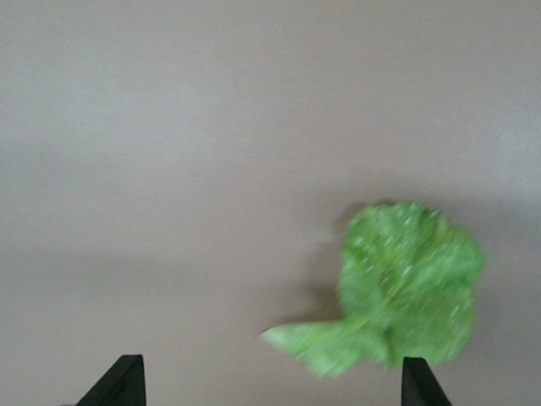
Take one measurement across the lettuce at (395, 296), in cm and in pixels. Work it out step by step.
True span ≈ 14.7 cm
Edge pixels: (335, 376), (452, 223)
Apparent span = √((452 − 335)² + (376 − 223)²) = 193 px
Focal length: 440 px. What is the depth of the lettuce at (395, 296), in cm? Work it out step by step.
Distance from the camera = focal length × true span / apparent span = 440 × 14.7 / 193 = 33.5 cm
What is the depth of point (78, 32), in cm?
30.8
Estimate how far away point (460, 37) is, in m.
0.31
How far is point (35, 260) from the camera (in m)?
0.33
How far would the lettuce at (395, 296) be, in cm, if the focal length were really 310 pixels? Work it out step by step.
Distance from the camera = focal length × true span / apparent span = 310 × 14.7 / 193 = 23.6 cm
